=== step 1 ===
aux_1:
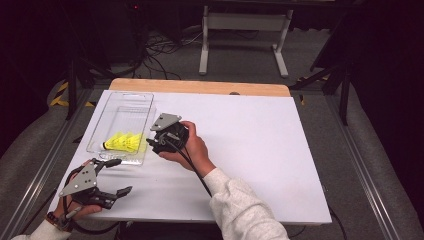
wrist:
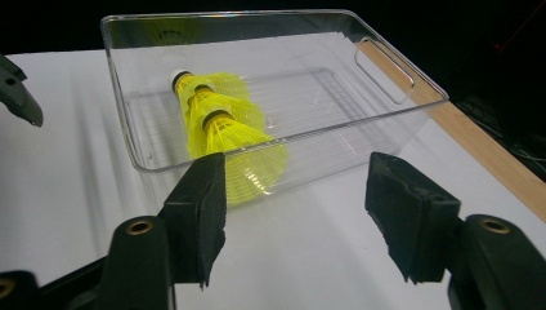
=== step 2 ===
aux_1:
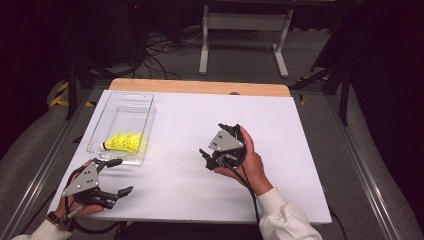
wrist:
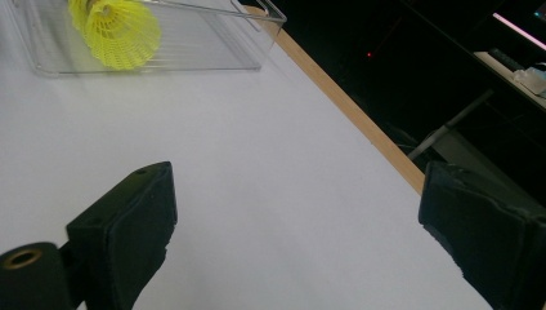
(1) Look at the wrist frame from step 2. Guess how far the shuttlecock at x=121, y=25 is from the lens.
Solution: about 0.240 metres
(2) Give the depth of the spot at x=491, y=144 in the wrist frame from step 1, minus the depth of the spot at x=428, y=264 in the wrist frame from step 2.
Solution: 0.077 metres
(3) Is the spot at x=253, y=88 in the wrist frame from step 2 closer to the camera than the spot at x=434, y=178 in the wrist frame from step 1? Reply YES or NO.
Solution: NO
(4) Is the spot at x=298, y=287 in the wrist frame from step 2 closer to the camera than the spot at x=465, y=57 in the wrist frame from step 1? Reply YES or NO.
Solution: YES
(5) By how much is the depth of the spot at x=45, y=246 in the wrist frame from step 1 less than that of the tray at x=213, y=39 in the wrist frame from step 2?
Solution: 0.124 metres
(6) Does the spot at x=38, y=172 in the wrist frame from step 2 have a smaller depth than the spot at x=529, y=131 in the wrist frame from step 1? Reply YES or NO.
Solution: YES
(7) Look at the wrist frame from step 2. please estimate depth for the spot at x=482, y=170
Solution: about 1.471 metres
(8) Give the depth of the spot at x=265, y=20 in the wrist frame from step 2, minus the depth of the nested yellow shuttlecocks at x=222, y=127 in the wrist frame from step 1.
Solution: 0.118 metres
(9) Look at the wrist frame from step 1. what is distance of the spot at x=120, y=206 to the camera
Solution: about 0.205 metres
